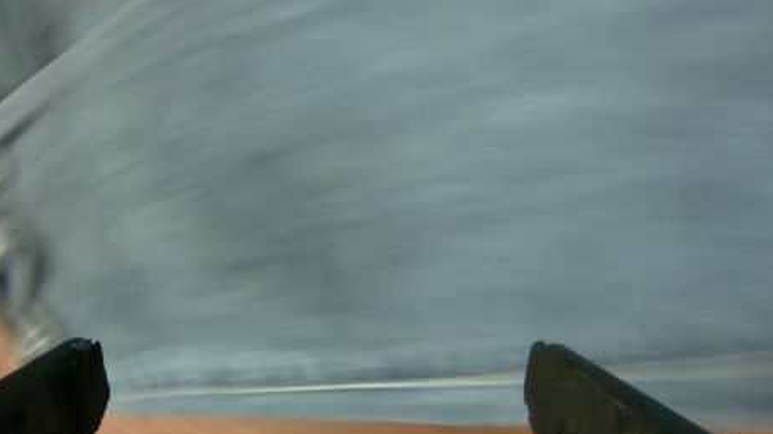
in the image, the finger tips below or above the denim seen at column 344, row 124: Below.
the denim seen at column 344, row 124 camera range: 226 mm.
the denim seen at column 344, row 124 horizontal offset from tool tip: Right: 11 mm.
